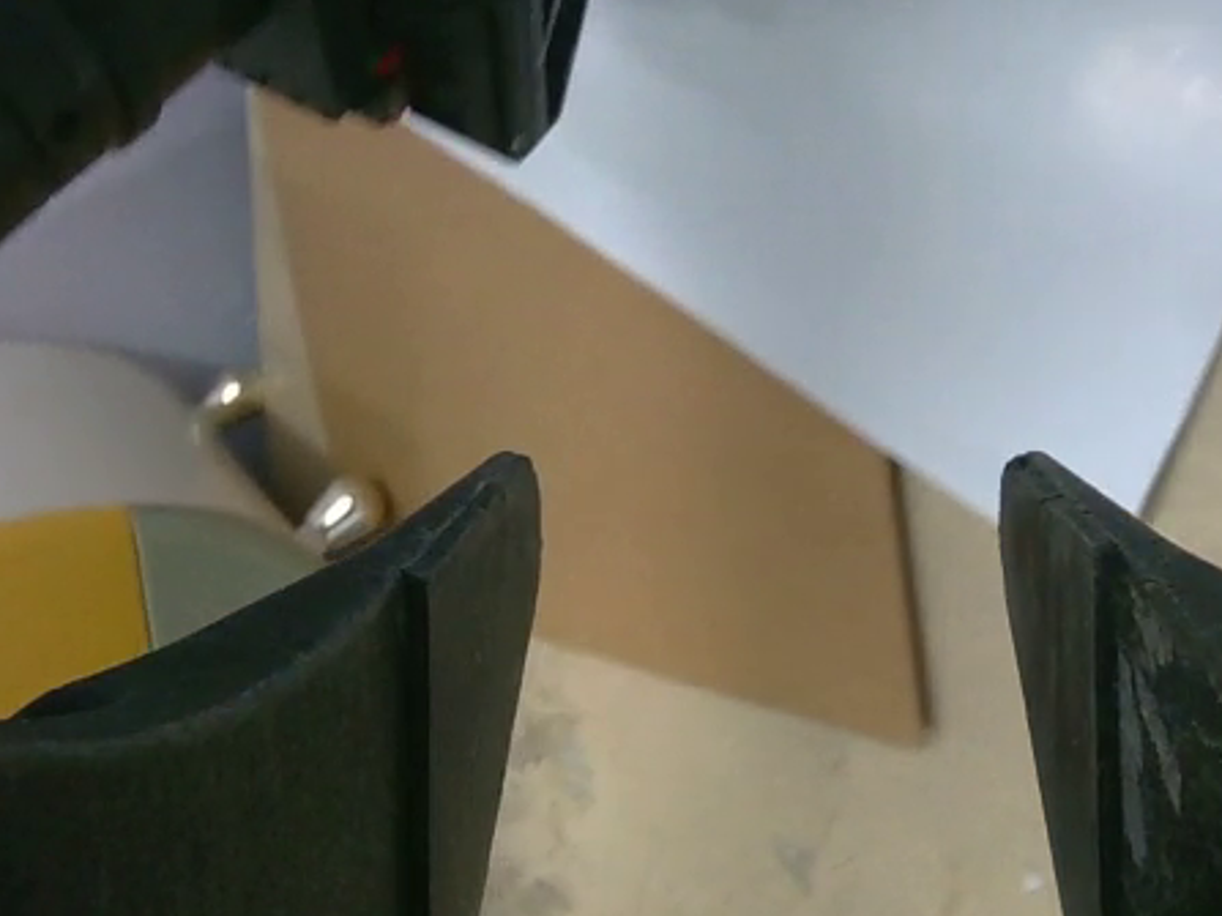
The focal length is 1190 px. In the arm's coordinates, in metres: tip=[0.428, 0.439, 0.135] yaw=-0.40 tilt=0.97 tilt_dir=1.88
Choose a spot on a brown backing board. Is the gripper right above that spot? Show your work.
Brown backing board: pixel (490, 343)
Spot straight below the gripper: (1187, 339)
Offset right in the picture ~ -0.240 m
Offset up in the picture ~ -0.035 m
Picture right, in the arm's axes = (cos(yaw), sin(yaw)) = (cos(-0.40), sin(-0.40)) = (0.921, -0.389)
Picture up, in the arm's axes = (-sin(yaw), cos(yaw)) = (0.389, 0.921)
Move = offset right * picture right + offset up * picture up = -0.240 * (0.921, -0.389) + (-0.035) * (0.389, 0.921) = (-0.235, 0.061) m
New position = tip + move = (0.428, 0.439) + (-0.235, 0.061) = (0.193, 0.500) m
Length of the move = sqrt((-0.235)**2 + 0.061**2) = 0.243 m
Lined up (within 0.02 m)? 0.243 >= 0.02, so no
